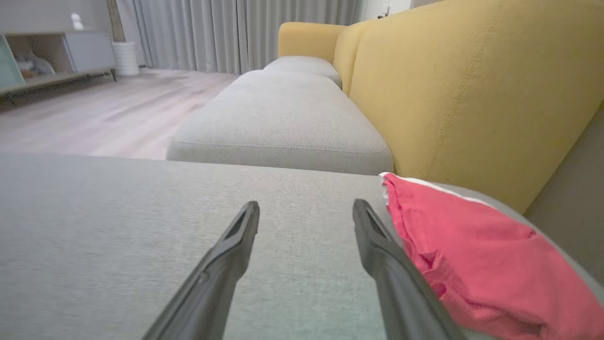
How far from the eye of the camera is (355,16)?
2.948 meters

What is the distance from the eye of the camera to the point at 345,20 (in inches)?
117.20

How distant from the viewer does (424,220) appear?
8.23 inches

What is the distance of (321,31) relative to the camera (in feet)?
7.550

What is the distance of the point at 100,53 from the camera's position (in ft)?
7.139

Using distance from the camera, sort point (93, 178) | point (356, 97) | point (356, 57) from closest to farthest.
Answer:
point (93, 178) < point (356, 97) < point (356, 57)

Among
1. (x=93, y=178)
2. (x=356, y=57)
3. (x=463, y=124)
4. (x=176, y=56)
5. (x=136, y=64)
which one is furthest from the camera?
(x=176, y=56)

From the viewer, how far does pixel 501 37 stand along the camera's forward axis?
1.189 ft

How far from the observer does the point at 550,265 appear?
0.627 ft

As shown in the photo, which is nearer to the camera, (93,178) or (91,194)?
(91,194)

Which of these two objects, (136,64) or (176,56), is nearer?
(136,64)

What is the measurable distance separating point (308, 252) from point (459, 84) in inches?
16.74

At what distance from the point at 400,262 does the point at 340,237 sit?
6.47 inches

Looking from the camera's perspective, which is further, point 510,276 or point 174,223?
point 174,223

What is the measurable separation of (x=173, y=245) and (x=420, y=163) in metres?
0.504

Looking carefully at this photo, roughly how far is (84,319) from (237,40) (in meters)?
3.704

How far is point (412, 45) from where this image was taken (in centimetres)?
58.6

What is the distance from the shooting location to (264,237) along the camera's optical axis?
0.736ft

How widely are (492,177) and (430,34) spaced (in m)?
0.341

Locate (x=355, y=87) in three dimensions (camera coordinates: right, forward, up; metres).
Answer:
(0.288, 1.266, 0.556)

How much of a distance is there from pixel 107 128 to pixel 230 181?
1.576 metres

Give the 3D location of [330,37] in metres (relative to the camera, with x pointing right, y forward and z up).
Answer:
(0.283, 2.308, 1.522)

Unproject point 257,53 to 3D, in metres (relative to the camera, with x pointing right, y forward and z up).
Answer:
(-0.615, 3.195, 1.879)
